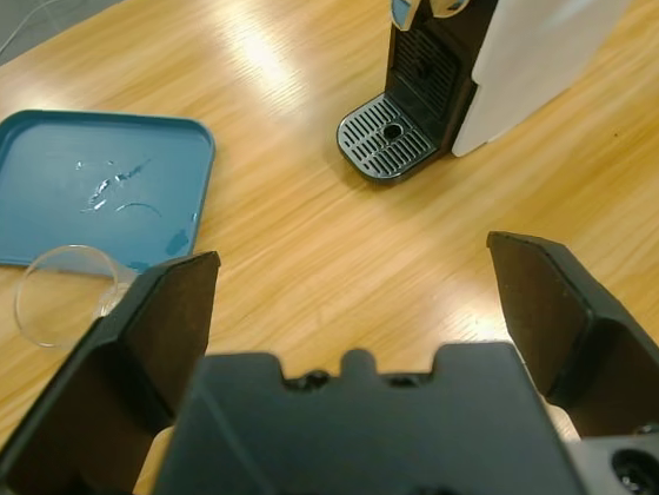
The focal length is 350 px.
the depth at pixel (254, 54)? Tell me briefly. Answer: 42.5 centimetres or so.
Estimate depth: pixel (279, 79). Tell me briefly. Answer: About 41.1 centimetres from the camera.
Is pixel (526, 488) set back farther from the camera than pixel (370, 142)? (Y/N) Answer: N
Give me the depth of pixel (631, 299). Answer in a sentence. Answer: It's roughly 30.1 centimetres from the lens.
